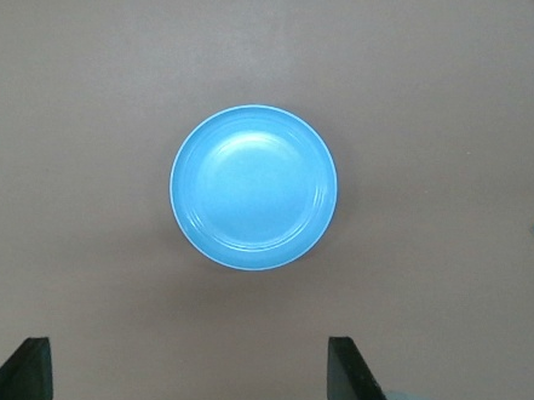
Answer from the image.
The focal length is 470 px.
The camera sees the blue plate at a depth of 574mm.
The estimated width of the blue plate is 196mm.
